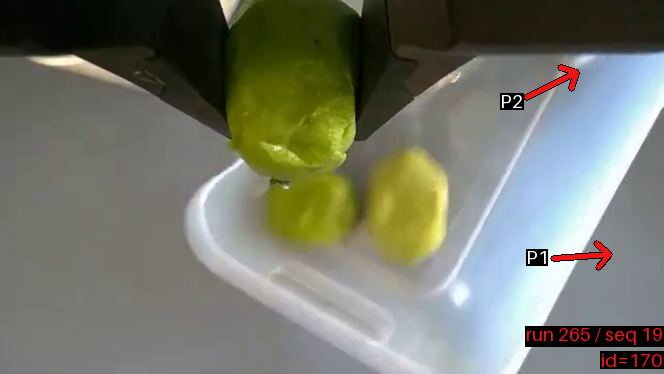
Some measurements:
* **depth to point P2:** 20.5 centimeters.
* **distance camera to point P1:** 20.2 centimeters.
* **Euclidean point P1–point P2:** 11.2 centimeters.
